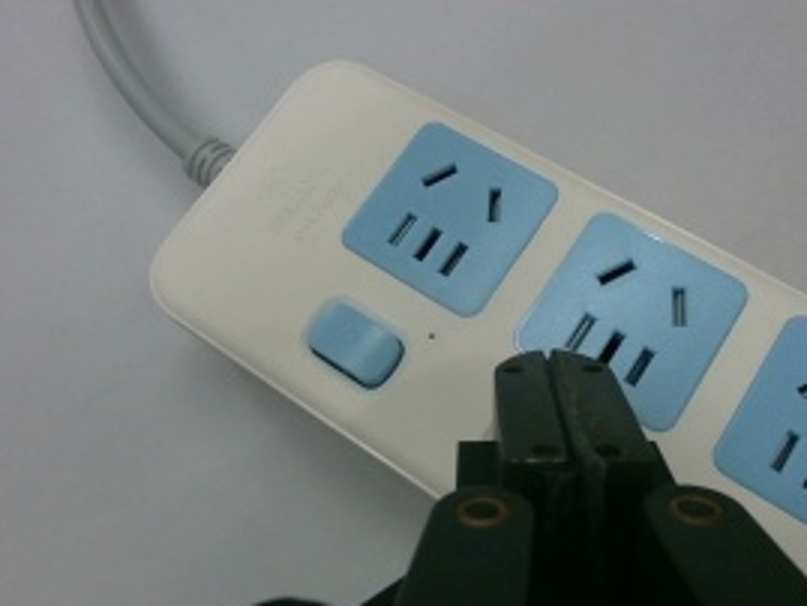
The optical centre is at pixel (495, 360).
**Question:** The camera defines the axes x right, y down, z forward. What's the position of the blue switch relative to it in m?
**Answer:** (-0.028, -0.004, 0.126)

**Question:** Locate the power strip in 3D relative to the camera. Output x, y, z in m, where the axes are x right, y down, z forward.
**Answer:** (-0.021, -0.022, 0.132)

